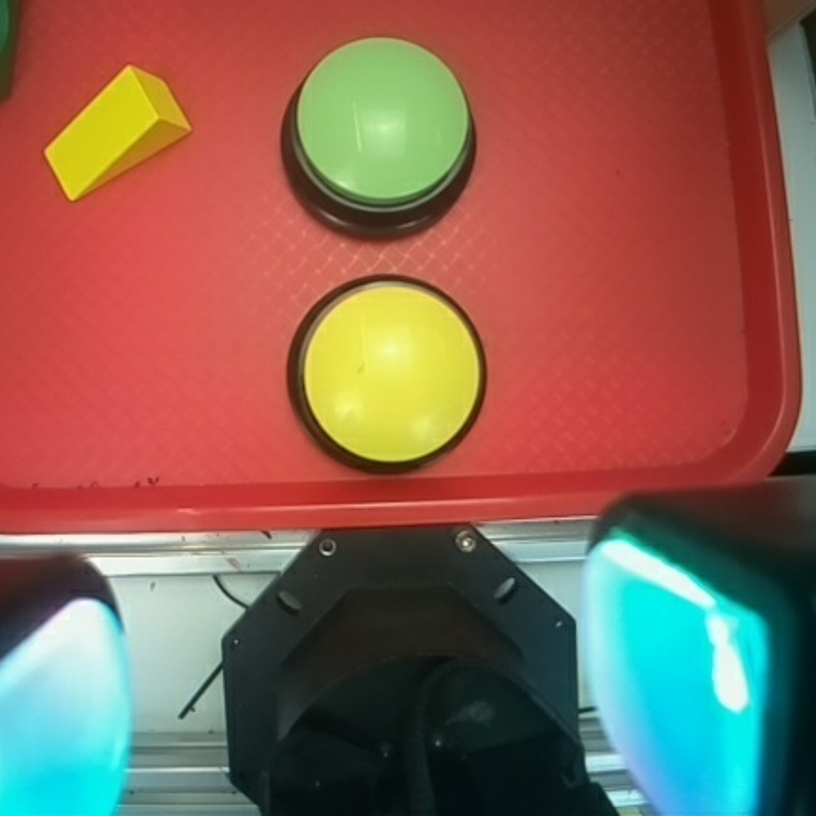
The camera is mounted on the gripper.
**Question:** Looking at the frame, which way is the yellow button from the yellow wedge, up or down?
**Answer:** Down.

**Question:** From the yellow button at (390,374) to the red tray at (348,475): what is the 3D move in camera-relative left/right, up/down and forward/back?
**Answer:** Left 17 millimeters / down 46 millimeters / forward 35 millimeters.

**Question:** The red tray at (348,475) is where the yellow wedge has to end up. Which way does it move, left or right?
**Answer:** Right.

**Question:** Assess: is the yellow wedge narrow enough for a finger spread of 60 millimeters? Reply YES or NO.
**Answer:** YES.

